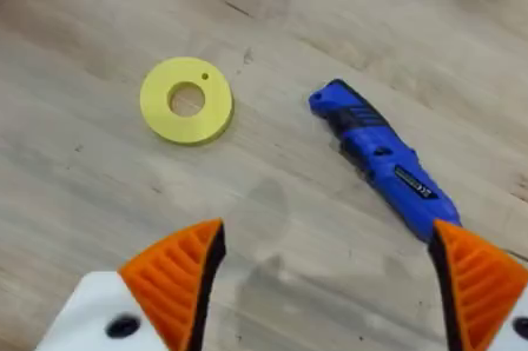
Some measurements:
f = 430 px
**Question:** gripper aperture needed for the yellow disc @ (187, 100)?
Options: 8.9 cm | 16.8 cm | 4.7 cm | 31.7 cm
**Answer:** 8.9 cm

